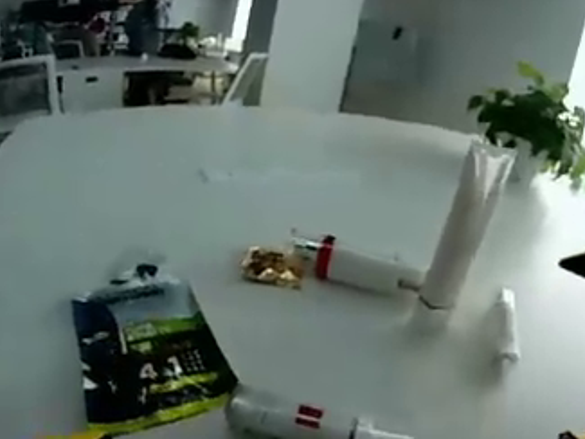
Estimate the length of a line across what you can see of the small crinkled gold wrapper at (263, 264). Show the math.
Physical size: about 6.6 cm
Edge pixels: (242, 261), (302, 271)
Size in the image = sqrt((302 - 242)^2 + (271 - 261)^2) = 61 px
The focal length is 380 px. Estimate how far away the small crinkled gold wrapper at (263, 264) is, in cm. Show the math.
Distance from the camera = focal length * physical size / size in the image = 380 * 6.6 / 61 = 41.1 cm
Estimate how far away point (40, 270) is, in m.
0.31
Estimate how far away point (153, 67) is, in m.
1.98
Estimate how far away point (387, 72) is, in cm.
321.4
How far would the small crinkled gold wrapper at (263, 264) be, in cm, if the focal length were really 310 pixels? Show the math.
Distance from the camera = focal length * physical size / size in the image = 310 * 6.6 / 61 = 33.5 cm
